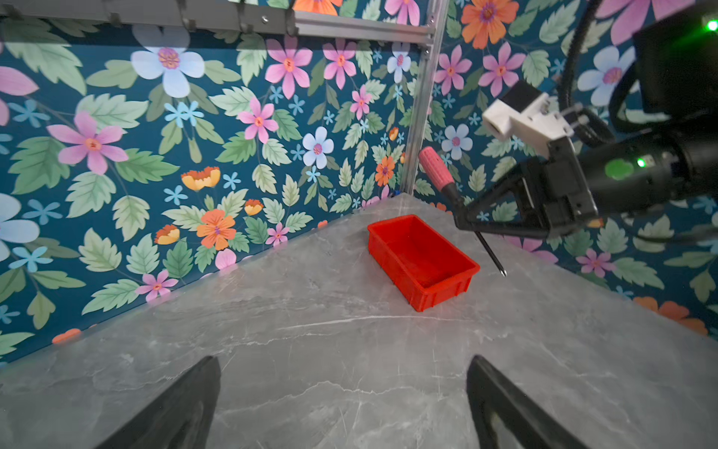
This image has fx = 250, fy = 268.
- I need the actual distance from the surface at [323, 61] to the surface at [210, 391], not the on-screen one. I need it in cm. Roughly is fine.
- 56 cm
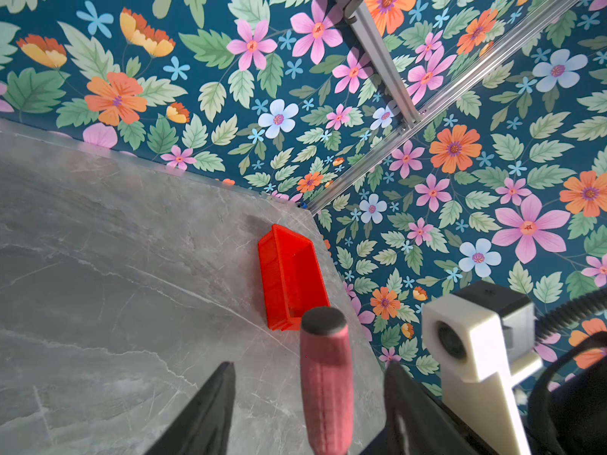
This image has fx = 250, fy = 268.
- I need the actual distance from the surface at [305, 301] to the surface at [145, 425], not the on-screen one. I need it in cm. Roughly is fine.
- 34 cm
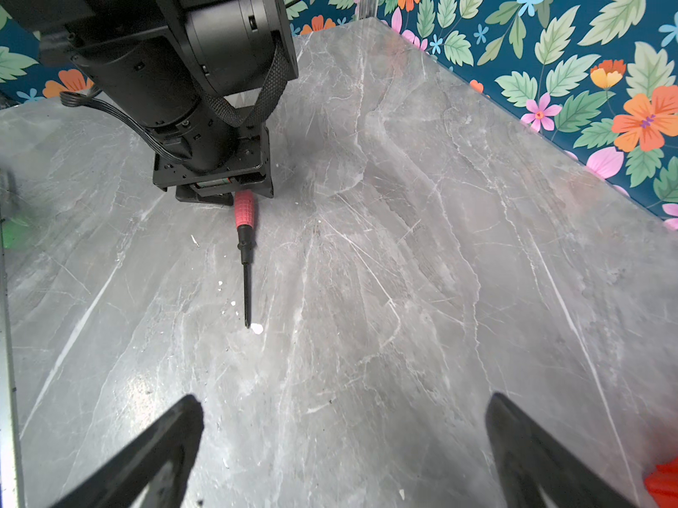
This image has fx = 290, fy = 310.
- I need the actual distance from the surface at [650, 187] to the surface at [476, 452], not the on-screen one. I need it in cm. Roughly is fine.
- 45 cm
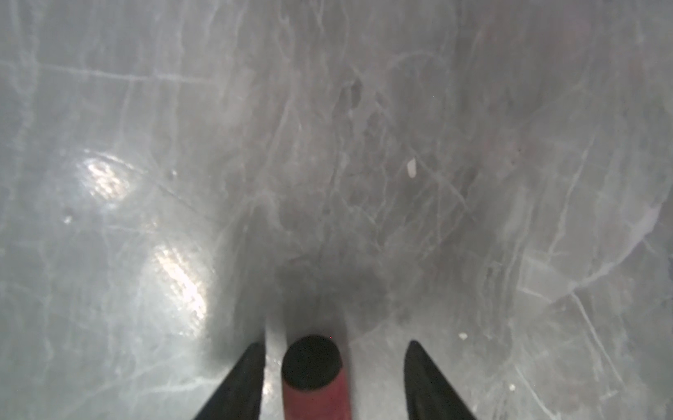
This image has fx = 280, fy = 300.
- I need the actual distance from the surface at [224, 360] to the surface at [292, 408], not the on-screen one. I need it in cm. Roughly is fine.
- 3 cm
